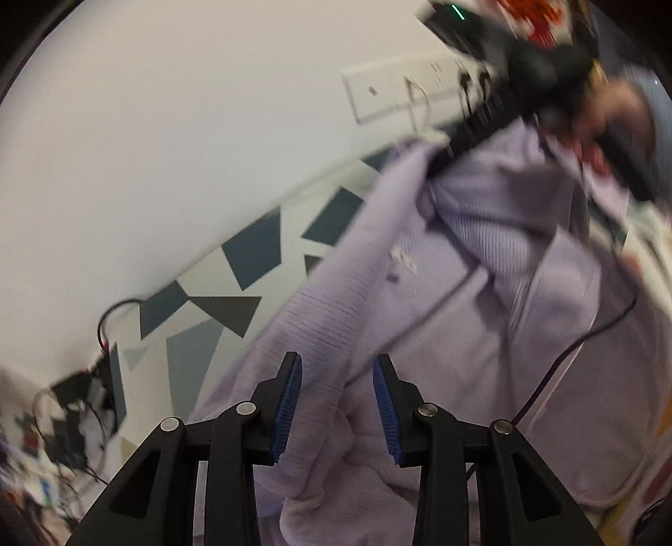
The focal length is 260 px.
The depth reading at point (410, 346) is 7.9 inches.
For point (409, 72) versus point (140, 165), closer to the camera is point (140, 165).
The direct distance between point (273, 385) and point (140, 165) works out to 12.4 inches.
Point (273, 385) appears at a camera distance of 3.5 inches.
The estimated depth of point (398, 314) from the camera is 8.5 inches.
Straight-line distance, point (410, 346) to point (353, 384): 2.2 inches.
